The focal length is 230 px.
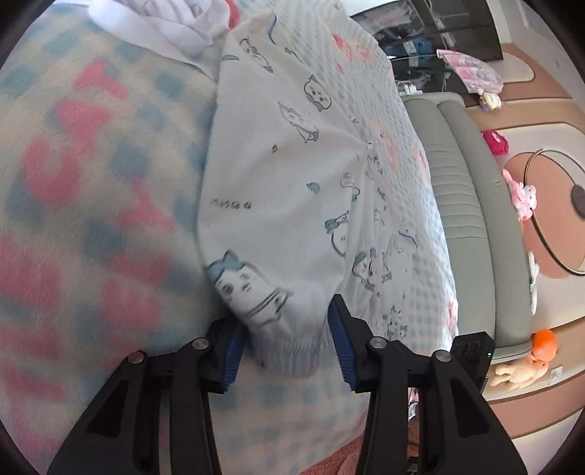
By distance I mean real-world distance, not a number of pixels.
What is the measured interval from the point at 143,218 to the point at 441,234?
85.2 centimetres

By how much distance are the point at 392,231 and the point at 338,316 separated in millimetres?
315

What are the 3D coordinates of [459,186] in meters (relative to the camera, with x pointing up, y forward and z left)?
(0.262, 0.807, -0.807)

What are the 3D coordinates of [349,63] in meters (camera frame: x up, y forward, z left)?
(0.553, 0.515, -0.191)

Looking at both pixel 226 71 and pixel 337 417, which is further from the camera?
pixel 337 417

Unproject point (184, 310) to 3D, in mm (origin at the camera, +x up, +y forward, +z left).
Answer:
(-26, 78, 40)

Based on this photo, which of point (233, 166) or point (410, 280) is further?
point (410, 280)

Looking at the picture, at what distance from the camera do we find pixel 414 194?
1.916 feet

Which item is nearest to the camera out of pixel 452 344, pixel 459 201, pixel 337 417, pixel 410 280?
pixel 337 417

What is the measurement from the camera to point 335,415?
146mm

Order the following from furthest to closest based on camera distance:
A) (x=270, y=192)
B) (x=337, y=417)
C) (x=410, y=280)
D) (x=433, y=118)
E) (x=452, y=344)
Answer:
(x=433, y=118) > (x=410, y=280) > (x=452, y=344) > (x=337, y=417) > (x=270, y=192)

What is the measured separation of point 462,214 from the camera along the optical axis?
76.5 cm

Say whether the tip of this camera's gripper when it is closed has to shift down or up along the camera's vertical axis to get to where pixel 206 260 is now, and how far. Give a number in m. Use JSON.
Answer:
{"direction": "up", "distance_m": 0.027}

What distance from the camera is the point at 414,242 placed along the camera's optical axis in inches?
17.93

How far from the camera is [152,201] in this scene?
0.239ft

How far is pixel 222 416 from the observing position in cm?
7.4

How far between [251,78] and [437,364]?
7.39 inches

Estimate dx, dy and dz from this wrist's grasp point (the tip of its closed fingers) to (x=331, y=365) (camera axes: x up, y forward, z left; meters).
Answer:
(-0.060, 0.022, -0.034)

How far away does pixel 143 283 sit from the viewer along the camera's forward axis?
2.61 inches

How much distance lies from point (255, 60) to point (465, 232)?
0.99 m

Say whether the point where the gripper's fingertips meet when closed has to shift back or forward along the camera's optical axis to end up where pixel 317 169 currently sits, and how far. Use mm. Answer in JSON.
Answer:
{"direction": "forward", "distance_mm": 23}

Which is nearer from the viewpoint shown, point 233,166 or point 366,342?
point 366,342

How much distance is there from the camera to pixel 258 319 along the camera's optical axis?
0.311ft

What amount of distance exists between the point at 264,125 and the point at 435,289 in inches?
20.05

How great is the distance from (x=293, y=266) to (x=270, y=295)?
0.02m

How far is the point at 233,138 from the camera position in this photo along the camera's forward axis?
0.11m

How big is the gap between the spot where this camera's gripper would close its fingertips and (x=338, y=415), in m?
0.12
